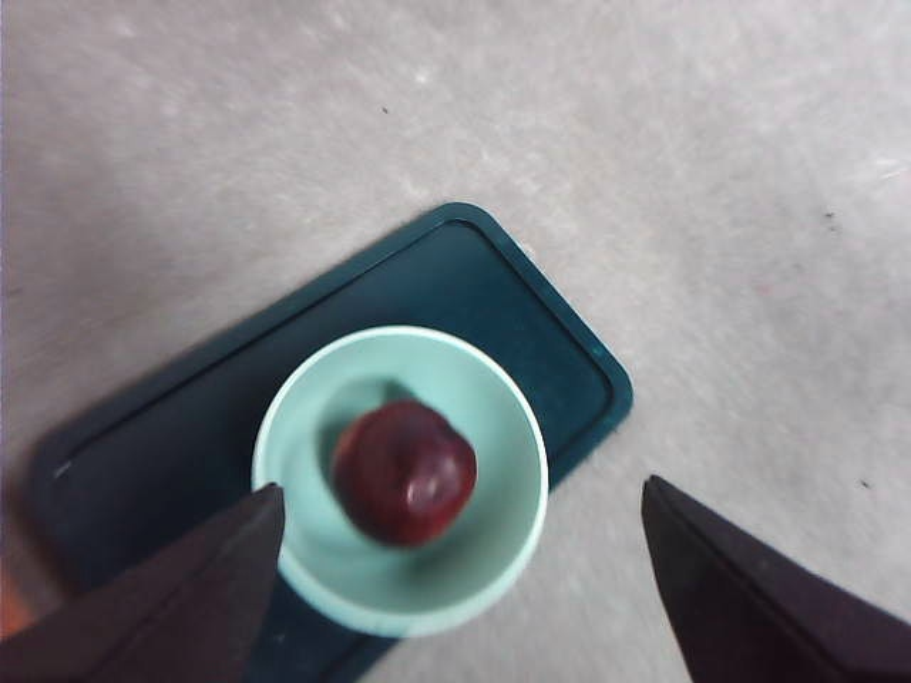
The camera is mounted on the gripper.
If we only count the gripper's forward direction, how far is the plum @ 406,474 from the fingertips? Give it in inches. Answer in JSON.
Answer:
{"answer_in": 5}
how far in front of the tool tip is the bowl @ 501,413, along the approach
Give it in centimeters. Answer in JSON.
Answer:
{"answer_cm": 17}
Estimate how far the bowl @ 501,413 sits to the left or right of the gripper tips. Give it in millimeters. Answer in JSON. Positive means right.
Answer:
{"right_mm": 16}
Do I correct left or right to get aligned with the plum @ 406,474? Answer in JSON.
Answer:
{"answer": "left"}
